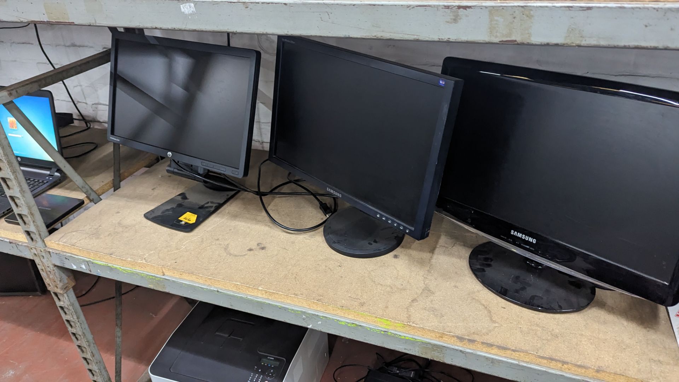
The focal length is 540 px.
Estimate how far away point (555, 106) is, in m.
0.93
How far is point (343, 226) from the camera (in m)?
1.24
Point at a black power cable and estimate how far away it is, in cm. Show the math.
Position in the image: (271, 191)
Edge pixels: (172, 162), (334, 212)
Apparent span = √((334 - 172)² + (212 - 162)²) = 170 px
True span ≈ 43.0 cm
Distance = focal length · true span / apparent span = 540 · 43.0 / 170 = 136.6 cm
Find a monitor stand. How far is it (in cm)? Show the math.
Position in the image: (529, 281)
Edge pixels: (469, 258), (588, 304)
Apparent span = √((588 - 469)² + (304 - 258)²) = 128 px
True span ≈ 25.5 cm
Distance = focal length · true span / apparent span = 540 · 25.5 / 128 = 107.6 cm
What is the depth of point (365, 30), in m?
0.87
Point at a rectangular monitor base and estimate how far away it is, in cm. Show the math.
Position in the image: (189, 208)
Edge pixels: (151, 221), (237, 191)
Apparent span = √((237 - 151)² + (221 - 191)²) = 91 px
True span ≈ 22.3 cm
Distance = focal length · true span / apparent span = 540 · 22.3 / 91 = 132.3 cm
